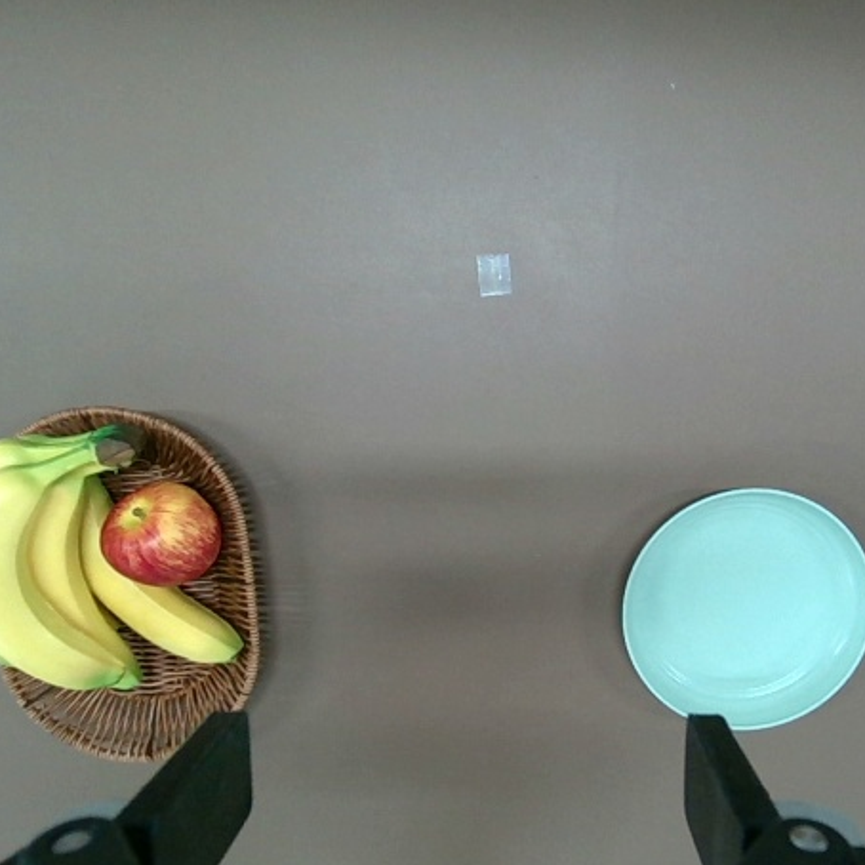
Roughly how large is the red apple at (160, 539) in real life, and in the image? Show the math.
Physical size ~ 7.3 cm
Edge pixels: (160, 481), (160, 583)
Size in the image = 583 - 481 = 102 px
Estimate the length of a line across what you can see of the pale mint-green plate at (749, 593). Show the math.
Physical size ~ 19.2 cm
Edge pixels: (748, 490), (748, 728)
Size in the image = 728 - 490 = 238 px
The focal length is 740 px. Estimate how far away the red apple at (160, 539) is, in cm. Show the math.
Distance = focal length * physical size / size in the image = 740 * 7.3 / 102 = 53.0 cm
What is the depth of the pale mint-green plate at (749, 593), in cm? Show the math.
Distance = focal length * physical size / size in the image = 740 * 19.2 / 238 = 59.7 cm
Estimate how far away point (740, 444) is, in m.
0.576
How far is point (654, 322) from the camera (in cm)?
56.0
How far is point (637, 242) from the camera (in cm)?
55.1
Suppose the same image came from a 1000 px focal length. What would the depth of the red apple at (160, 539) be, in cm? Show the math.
Distance = focal length * physical size / size in the image = 1000 * 7.3 / 102 = 71.6 cm
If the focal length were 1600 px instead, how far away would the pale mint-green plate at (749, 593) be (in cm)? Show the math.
Distance = focal length * physical size / size in the image = 1600 * 19.2 / 238 = 129.1 cm
